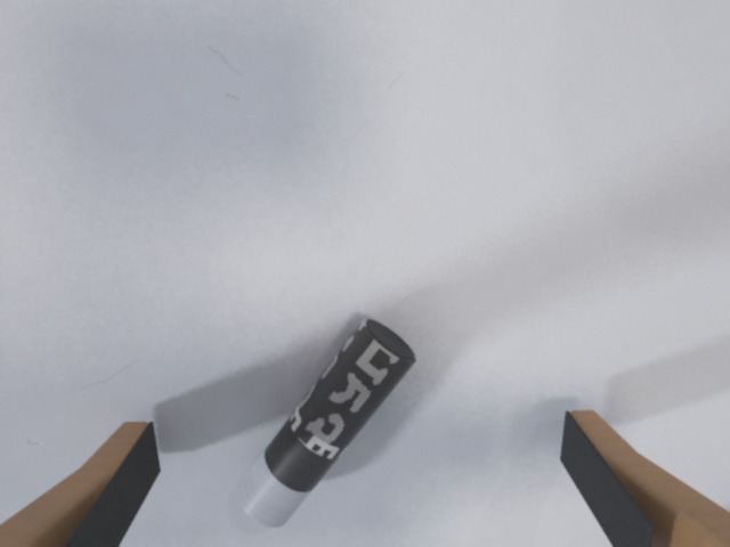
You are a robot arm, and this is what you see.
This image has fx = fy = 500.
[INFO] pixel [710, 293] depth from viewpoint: 11.6 cm.
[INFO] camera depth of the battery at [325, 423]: 10.5 cm.
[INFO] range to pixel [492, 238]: 11.0 cm.
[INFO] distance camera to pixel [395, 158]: 10.4 cm.
